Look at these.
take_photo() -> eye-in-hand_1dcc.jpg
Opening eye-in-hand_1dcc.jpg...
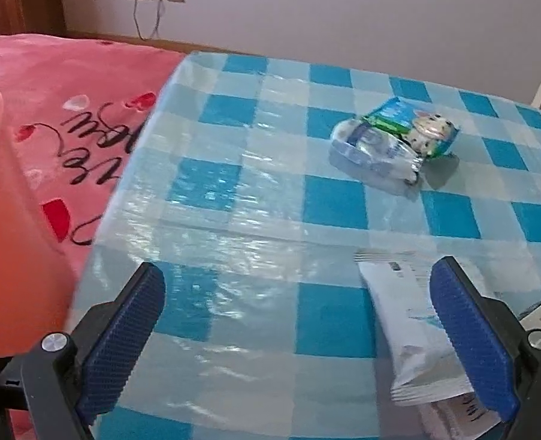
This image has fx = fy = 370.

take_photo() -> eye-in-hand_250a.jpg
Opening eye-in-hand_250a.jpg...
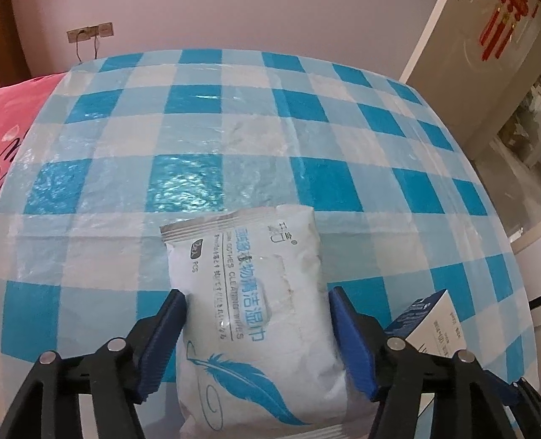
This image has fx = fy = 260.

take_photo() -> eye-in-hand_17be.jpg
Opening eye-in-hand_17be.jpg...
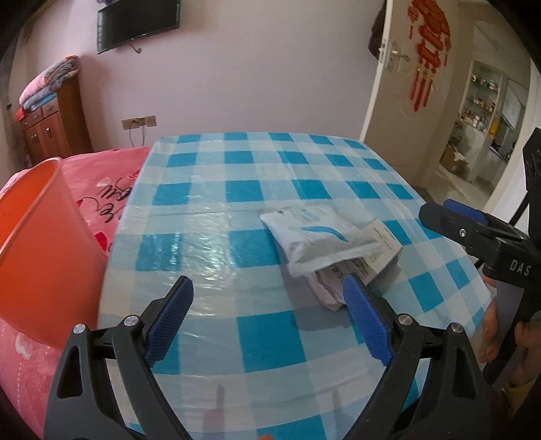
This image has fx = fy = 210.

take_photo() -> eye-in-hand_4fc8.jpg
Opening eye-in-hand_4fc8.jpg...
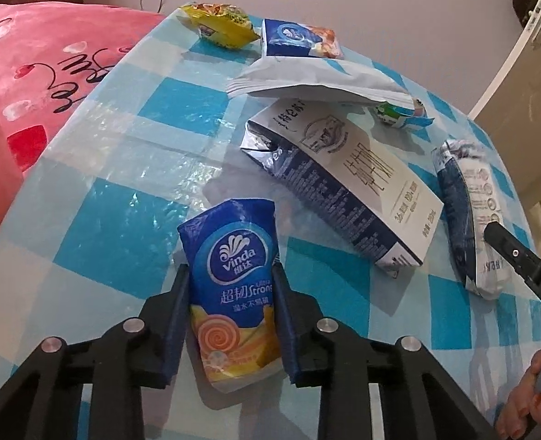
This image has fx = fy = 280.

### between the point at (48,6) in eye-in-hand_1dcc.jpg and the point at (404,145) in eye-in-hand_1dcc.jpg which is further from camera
The point at (48,6) in eye-in-hand_1dcc.jpg

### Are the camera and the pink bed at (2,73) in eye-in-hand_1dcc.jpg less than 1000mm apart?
Yes

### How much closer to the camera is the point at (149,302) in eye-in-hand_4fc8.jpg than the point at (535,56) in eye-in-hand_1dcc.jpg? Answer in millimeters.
1063mm

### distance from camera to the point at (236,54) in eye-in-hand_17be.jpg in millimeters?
Around 1046mm

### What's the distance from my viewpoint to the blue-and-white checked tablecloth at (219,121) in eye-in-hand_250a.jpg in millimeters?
Around 226mm

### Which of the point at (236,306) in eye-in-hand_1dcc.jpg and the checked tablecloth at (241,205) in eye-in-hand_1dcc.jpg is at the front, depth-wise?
The point at (236,306) in eye-in-hand_1dcc.jpg

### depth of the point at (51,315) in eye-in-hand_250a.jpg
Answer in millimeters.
Around 113mm

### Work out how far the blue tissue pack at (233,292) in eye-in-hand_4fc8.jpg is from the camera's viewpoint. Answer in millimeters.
Around 108mm

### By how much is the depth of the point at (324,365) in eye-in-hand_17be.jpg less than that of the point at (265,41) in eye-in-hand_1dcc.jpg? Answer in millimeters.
1339mm

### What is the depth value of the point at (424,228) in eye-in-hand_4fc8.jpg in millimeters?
Around 149mm

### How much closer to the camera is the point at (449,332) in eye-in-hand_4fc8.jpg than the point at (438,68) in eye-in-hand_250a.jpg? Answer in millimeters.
636mm

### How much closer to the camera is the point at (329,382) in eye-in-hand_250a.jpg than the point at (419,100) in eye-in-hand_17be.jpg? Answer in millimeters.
843mm

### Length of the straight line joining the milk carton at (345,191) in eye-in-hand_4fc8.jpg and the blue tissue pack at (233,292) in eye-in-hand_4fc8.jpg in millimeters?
Around 78mm

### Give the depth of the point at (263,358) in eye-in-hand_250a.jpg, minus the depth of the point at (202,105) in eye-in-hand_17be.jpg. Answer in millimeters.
-1214mm

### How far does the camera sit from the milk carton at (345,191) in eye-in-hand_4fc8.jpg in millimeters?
Around 144mm

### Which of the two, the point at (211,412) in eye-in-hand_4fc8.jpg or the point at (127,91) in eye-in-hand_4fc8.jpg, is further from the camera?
The point at (127,91) in eye-in-hand_4fc8.jpg

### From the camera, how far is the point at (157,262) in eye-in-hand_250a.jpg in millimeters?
Around 150mm

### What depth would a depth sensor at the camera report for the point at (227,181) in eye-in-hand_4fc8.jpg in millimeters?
Around 161mm

